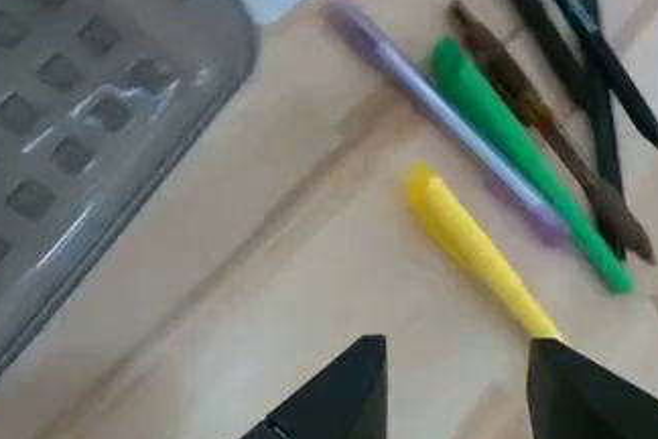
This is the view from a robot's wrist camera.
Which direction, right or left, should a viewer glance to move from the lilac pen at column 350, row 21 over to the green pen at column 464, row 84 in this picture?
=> Right.
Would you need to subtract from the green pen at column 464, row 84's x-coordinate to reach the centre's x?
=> Yes.
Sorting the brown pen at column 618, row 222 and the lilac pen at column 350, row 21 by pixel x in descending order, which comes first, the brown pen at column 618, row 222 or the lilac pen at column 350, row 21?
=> The brown pen.
